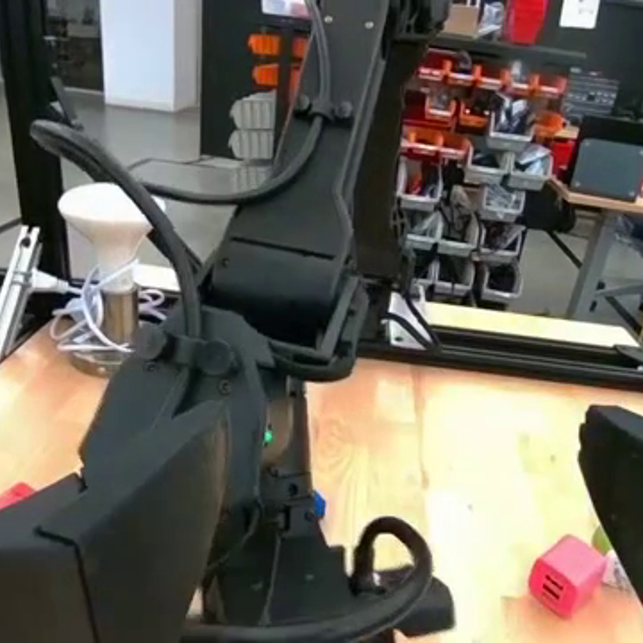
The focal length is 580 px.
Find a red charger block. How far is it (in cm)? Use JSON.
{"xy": [567, 572], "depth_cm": 37.4}
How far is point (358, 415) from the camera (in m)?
0.558
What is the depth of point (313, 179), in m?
0.265
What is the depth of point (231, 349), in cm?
20.4
